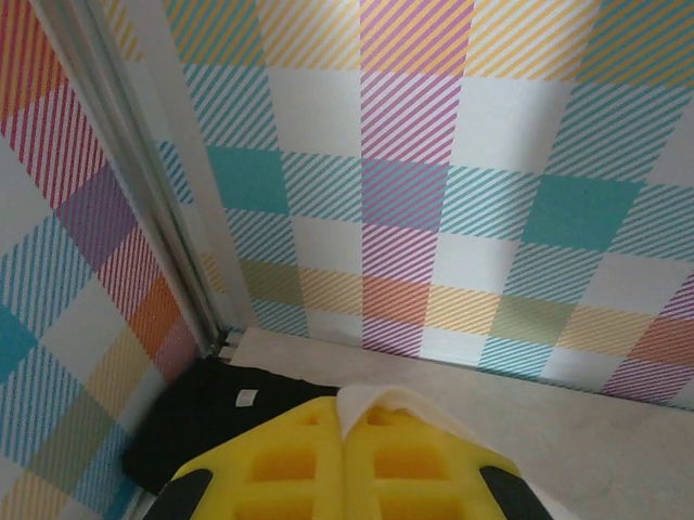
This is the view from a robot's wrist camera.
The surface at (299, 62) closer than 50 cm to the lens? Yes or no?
Yes
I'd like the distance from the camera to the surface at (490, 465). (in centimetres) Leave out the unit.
6.3
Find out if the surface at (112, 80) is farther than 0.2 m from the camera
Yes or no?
Yes
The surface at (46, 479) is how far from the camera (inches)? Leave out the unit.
16.8
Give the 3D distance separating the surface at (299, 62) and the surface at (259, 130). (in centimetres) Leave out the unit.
8.6
